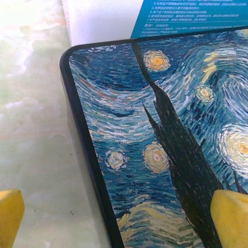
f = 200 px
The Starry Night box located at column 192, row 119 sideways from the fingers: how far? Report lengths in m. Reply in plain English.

With respect to the gripper tips, the lateral displacement of the Starry Night box located at column 192, row 119 is 0.04 m right.

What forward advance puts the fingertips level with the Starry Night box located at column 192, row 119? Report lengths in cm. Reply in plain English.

In the gripper's forward direction, the gap from the tips to the Starry Night box located at column 192, row 119 measures 4 cm.

